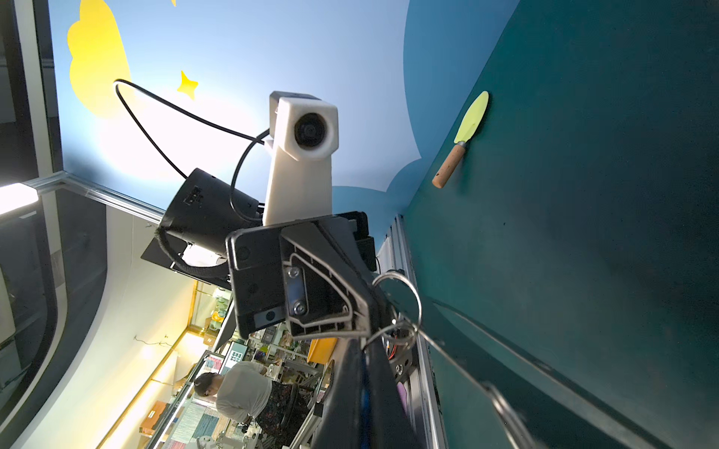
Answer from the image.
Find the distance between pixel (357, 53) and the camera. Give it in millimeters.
The depth is 578 mm.
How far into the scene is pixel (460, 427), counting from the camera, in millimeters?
Maybe 256 mm.
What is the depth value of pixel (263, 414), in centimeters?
Maybe 234.7 cm.
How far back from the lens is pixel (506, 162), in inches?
It's roughly 13.4 in from the lens.
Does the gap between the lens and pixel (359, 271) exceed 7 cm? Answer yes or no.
Yes
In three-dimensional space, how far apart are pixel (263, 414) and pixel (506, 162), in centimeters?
~296.8 cm
